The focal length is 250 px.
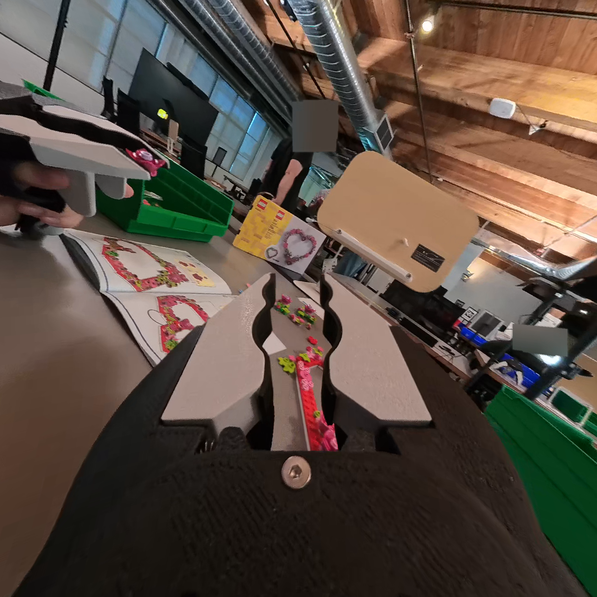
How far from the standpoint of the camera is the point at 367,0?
9.963 ft

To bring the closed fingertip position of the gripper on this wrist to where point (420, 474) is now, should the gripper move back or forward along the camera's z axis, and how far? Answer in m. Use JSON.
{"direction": "back", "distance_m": 0.104}

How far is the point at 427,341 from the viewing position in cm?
163.7

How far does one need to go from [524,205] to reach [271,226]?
5.834 m

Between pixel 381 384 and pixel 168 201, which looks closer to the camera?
pixel 381 384

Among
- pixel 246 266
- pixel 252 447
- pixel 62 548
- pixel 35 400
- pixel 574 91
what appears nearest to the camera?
pixel 62 548

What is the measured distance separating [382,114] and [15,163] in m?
4.980

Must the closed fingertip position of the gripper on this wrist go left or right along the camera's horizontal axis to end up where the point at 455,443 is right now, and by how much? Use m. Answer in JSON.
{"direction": "right", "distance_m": 0.037}

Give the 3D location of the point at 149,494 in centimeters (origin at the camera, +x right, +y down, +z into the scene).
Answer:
(-2.8, 3.7, 4.7)

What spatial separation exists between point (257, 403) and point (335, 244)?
4.782 m

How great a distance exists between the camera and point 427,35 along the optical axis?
3003 millimetres

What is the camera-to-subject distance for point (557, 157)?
3374mm

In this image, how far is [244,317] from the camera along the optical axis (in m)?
0.099

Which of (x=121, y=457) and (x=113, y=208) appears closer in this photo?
(x=121, y=457)

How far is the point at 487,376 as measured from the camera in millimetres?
1639

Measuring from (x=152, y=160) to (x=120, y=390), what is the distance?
16.5cm

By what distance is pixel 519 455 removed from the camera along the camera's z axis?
0.344m

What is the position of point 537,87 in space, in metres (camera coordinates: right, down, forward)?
(2.460, -2.169, 2.575)

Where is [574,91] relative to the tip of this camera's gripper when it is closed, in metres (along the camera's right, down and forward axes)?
(2.682, -1.995, 2.278)

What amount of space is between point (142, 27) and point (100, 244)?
7478 mm

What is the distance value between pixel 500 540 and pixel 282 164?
2305 mm

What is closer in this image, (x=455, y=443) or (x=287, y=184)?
(x=455, y=443)

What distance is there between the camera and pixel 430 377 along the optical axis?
7.5cm

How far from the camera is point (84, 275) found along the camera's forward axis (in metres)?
0.244

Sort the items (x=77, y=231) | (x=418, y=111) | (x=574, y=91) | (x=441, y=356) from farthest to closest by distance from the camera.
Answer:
(x=418, y=111)
(x=574, y=91)
(x=441, y=356)
(x=77, y=231)

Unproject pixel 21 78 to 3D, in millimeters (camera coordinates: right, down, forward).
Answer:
(-4463, -3541, 4037)

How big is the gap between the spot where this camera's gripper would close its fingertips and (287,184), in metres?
2.089
